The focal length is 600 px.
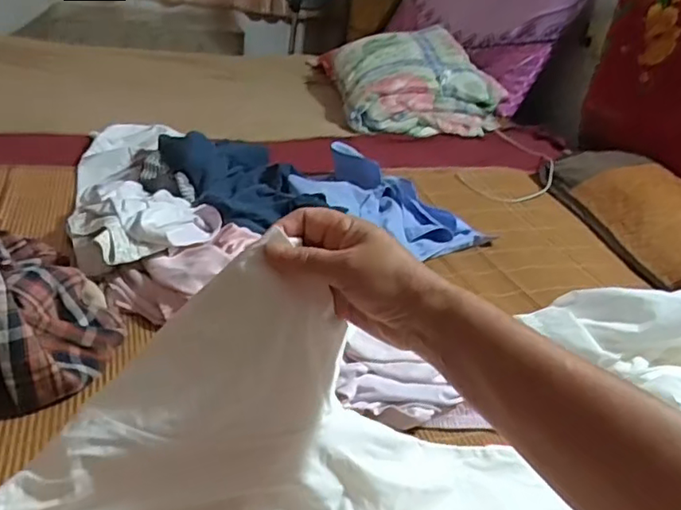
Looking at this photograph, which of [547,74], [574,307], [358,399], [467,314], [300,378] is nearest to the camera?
[467,314]

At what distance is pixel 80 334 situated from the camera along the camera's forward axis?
0.632m

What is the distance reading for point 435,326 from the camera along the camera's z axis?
387 mm

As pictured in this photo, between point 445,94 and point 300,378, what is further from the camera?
point 445,94

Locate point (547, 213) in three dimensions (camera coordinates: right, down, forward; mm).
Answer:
(421, -85, 1216)

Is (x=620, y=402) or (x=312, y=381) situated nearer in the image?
(x=620, y=402)

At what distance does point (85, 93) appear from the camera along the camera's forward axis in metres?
1.609

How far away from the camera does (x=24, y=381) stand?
1.842ft

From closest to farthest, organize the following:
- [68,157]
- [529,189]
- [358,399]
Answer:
1. [358,399]
2. [68,157]
3. [529,189]

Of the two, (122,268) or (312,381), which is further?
(122,268)

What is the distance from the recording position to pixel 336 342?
45.5cm

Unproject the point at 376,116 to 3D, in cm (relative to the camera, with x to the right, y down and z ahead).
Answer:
(9.2, -35.1, 151.6)

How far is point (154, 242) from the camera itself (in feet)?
2.568

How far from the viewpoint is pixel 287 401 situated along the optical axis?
421mm

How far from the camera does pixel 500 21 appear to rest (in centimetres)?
179.7

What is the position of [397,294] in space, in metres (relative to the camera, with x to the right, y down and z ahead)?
(0.037, 0.026, 0.391)

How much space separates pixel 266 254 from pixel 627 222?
3.102 feet

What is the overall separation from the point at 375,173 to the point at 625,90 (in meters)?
0.759

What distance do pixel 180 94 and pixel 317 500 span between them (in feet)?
4.877

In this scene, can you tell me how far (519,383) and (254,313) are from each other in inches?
6.93

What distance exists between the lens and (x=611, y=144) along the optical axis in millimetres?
1569

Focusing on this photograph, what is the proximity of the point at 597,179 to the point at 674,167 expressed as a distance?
9.18 inches

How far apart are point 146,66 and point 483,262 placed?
1.299 m
